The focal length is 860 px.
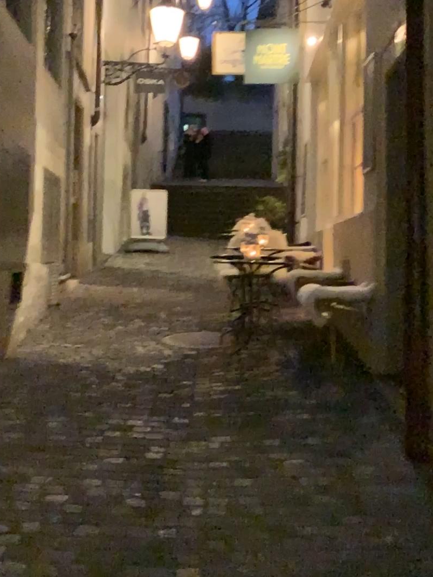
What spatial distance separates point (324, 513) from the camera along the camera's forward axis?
340cm

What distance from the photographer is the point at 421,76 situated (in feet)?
13.5

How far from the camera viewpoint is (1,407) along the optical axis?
183 inches

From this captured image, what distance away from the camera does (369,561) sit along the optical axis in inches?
117

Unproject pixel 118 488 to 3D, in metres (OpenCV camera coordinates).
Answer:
(-0.40, 0.83, 3.62)

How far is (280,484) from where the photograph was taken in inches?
146

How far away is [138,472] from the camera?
383 cm

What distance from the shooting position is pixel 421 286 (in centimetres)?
424

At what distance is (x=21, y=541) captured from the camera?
3.05 m

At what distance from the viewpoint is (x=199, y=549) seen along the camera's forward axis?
10.1 feet
